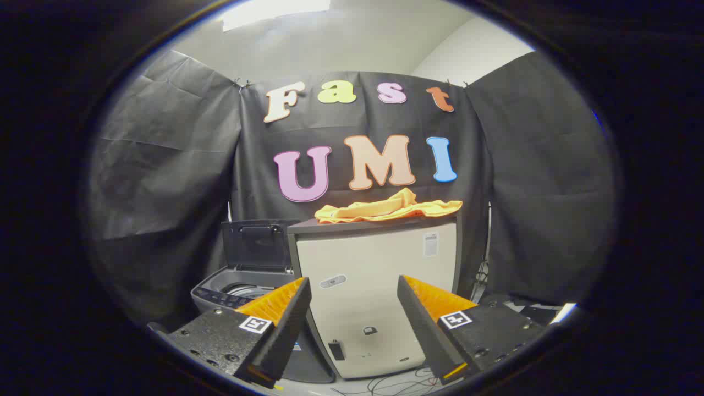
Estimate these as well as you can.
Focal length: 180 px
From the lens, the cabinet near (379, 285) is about 35.6 cm away.
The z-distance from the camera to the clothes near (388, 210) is 38.8 cm.
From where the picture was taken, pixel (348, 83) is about 88.2 cm away.
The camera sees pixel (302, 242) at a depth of 34.5 cm.
